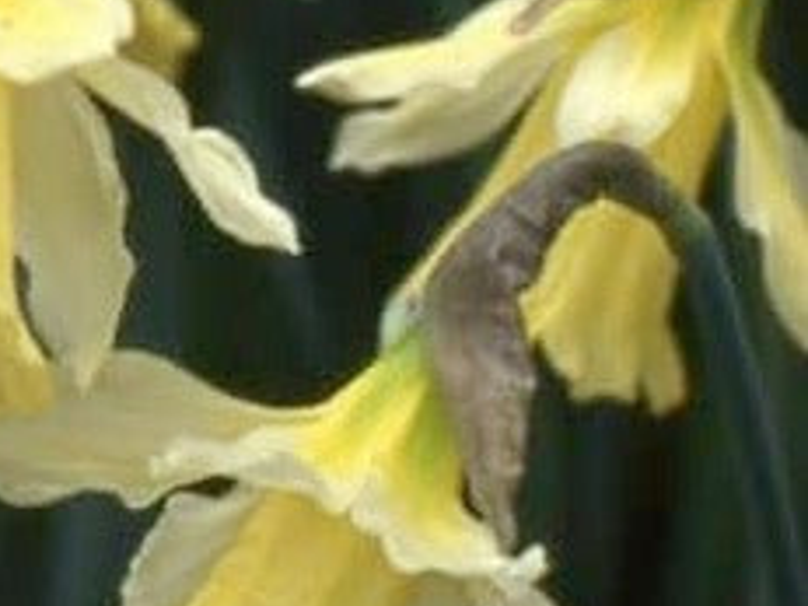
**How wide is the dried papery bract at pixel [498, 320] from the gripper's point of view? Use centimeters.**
0.8cm

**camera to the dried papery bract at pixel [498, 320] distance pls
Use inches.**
Estimated at 19.8in.

